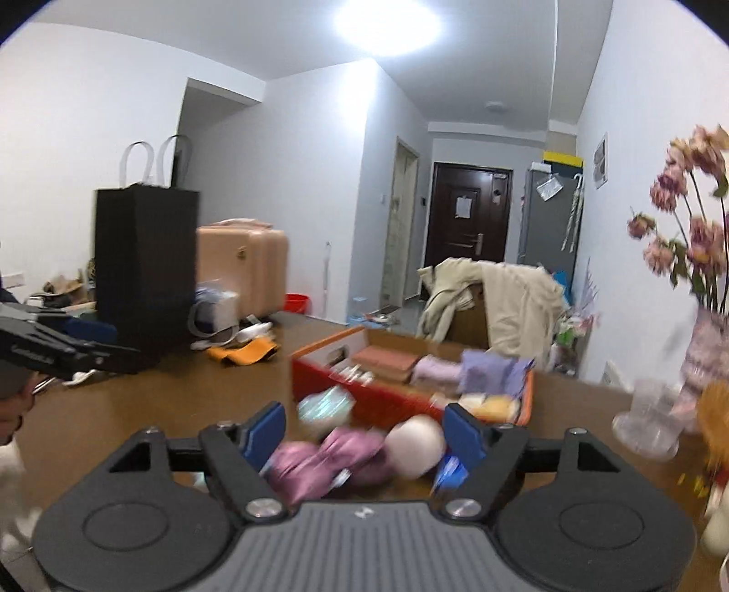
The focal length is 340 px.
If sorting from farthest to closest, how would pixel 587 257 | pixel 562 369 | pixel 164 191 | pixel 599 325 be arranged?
pixel 587 257
pixel 562 369
pixel 599 325
pixel 164 191

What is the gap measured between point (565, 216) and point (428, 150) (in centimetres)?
256.3

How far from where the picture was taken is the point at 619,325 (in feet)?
4.03

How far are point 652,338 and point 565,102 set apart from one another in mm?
2740

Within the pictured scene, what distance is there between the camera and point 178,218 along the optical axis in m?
0.58

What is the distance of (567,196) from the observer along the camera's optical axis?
97.19 inches

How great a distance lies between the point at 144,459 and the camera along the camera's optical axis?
0.227 feet

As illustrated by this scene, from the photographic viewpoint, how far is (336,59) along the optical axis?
2.51 m

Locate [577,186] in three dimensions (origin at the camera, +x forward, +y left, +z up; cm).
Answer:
(239.7, -186.8, 127.0)

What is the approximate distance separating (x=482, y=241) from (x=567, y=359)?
9.977 ft

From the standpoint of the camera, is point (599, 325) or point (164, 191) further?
point (599, 325)

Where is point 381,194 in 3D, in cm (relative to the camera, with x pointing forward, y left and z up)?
(332.8, -14.6, 140.1)

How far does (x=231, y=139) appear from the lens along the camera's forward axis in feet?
10.83

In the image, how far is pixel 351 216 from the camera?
2.94 metres

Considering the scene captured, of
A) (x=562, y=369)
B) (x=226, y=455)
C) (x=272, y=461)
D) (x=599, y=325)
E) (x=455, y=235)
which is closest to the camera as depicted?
(x=226, y=455)

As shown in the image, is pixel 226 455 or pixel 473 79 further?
pixel 473 79

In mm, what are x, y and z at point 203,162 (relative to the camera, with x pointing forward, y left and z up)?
(3531, 2058, 2099)

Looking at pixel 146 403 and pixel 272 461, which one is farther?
pixel 146 403

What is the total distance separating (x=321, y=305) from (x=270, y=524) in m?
3.26

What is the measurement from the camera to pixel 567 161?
2.47 m

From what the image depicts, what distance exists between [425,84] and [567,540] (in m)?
3.98

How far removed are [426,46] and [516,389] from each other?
305.0 centimetres

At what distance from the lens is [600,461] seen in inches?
2.66
